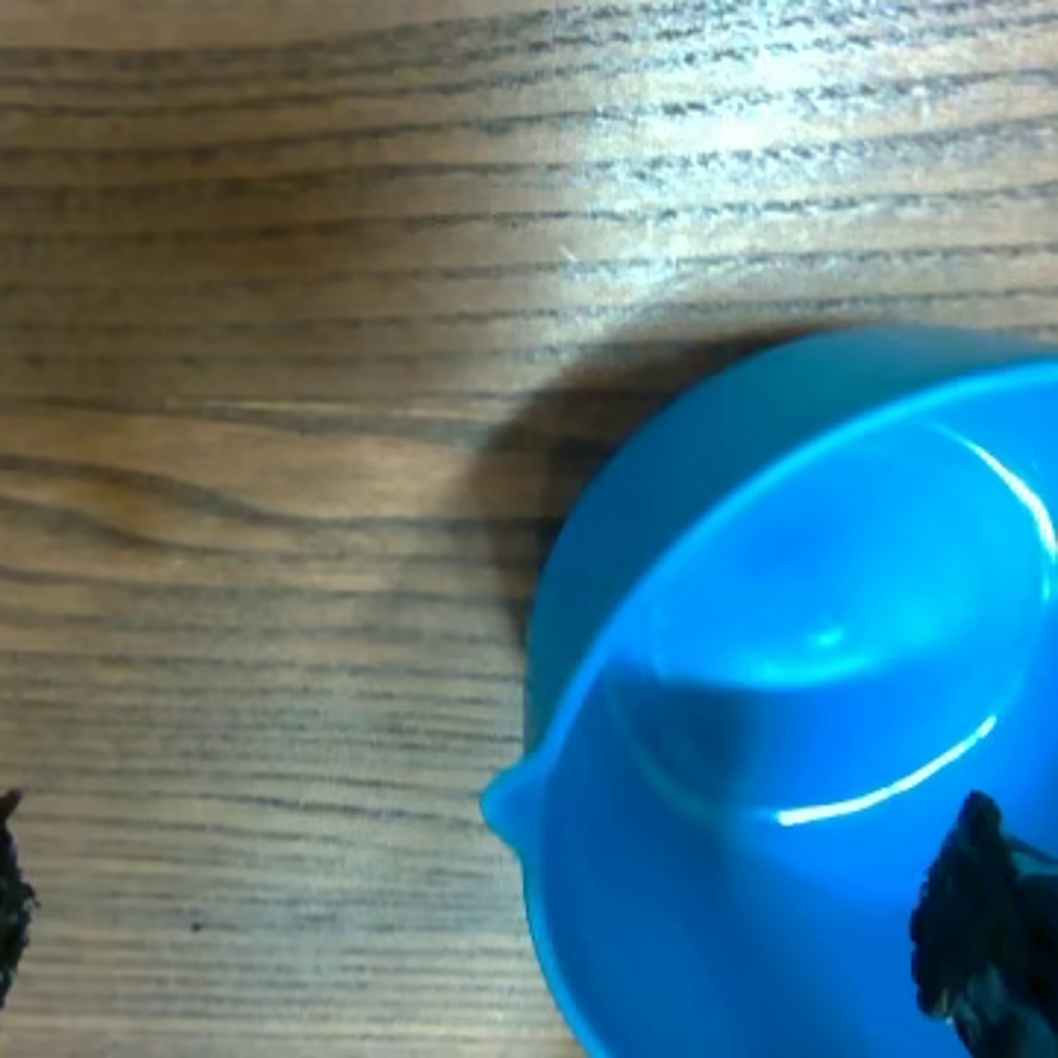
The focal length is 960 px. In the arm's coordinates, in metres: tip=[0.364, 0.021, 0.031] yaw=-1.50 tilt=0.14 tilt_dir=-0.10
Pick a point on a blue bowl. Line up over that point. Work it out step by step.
Blue bowl: pixel (962, 562)
Where the gripper would land: (478, 690)
Offset right in the picture ≈ 0.063 m
Offset up in the picture ≈ 0.020 m
Picture right, in the arm's axes = (cos(yaw), sin(yaw)) = (cos(-1.50), sin(-1.50)) = (0.071, -0.997)
Picture up, in the arm's axes = (-sin(yaw), cos(yaw)) = (0.997, 0.071)
Move = offset right × picture right + offset up × picture up = 0.063 × (0.071, -0.997) + 0.020 × (0.997, 0.071) = (0.024, -0.061) m
Target = tip + move = (0.364, 0.021) + (0.024, -0.061) = (0.388, -0.040) m
Length of the move = √(0.024² + (-0.061)²) = 0.066 m
Lined up before moving (within 0.02 m)? 0.066 ≥ 0.02, so no
